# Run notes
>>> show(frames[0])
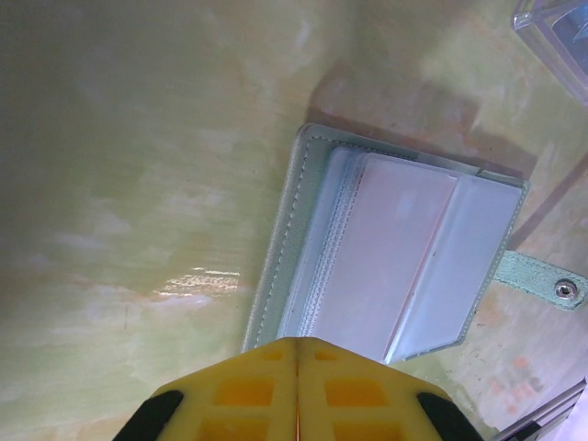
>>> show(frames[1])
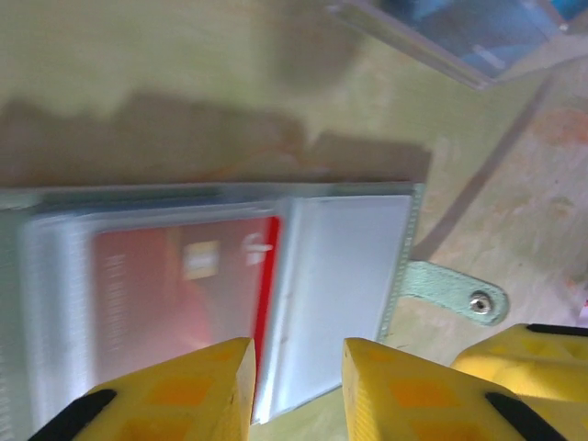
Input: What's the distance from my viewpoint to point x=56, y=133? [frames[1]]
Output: Close to 8.0 centimeters.
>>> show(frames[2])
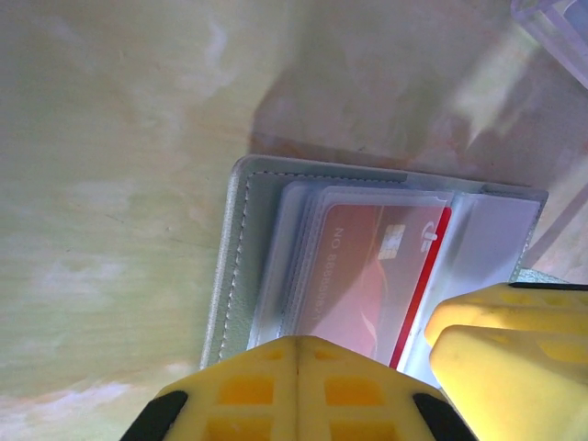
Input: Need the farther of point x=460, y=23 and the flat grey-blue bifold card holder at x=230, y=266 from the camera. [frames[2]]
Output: It would be point x=460, y=23.
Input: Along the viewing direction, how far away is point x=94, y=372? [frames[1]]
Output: Depth: 9.2 centimeters.
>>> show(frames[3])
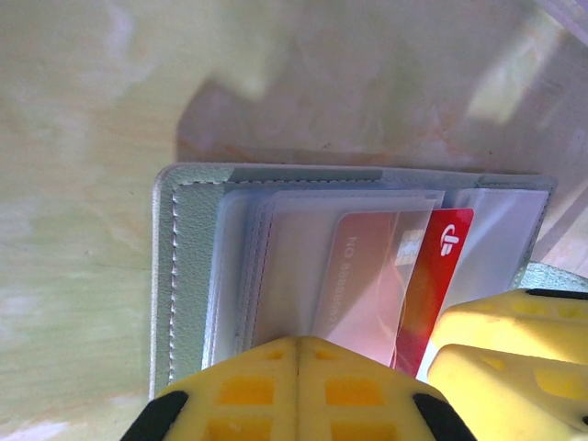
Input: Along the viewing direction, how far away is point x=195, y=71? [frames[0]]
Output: Depth: 8.5 centimeters.
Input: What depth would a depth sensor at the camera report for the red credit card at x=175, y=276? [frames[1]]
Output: 9.7 centimeters from the camera.
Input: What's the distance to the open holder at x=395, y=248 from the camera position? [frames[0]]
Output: Roughly 13.7 centimeters from the viewpoint.
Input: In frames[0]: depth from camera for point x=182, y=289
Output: Looks like 10.5 centimeters.
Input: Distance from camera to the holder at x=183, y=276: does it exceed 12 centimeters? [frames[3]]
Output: No
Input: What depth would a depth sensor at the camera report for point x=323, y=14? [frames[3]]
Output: Maybe 7.4 centimeters.
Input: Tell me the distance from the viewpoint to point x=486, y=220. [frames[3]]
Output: Roughly 12.9 centimeters from the viewpoint.
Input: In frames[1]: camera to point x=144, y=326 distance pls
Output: It's 9.6 centimeters away.
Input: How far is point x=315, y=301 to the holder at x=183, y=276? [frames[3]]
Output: Somewhere around 3.5 centimeters.
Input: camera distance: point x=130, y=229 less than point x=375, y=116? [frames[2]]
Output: Yes
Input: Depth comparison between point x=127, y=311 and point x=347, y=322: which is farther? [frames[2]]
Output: Point x=347, y=322, it's more distant.
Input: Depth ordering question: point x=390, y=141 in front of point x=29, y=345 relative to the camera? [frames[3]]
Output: No
